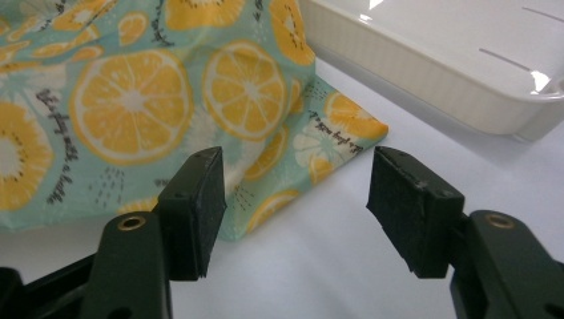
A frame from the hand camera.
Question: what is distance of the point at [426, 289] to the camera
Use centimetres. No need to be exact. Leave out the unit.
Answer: 14

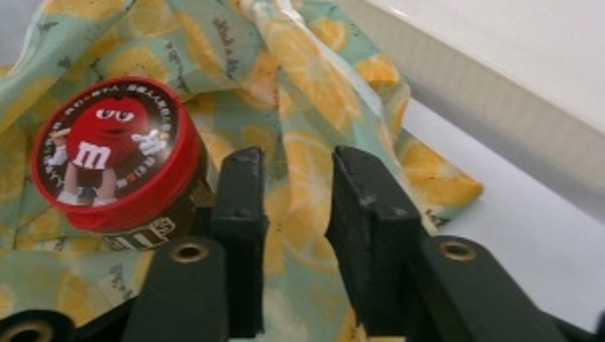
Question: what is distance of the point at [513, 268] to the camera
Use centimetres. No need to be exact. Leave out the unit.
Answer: 20

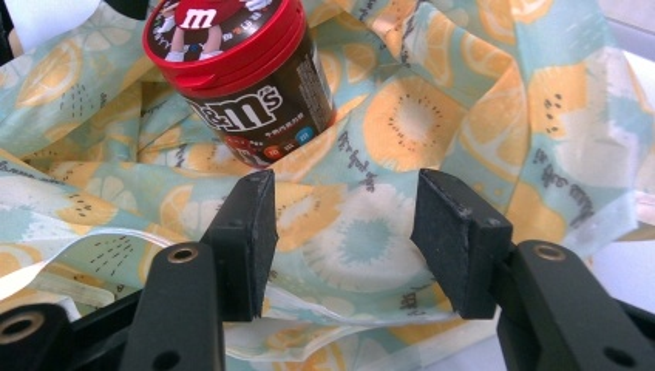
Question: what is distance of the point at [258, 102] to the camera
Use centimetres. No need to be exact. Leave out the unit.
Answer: 14

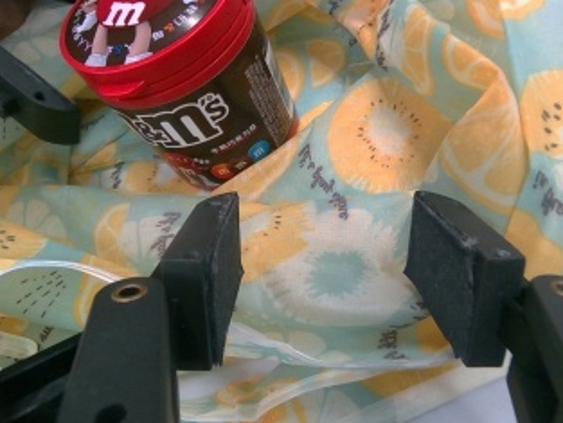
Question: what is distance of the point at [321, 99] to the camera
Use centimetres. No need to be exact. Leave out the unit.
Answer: 18

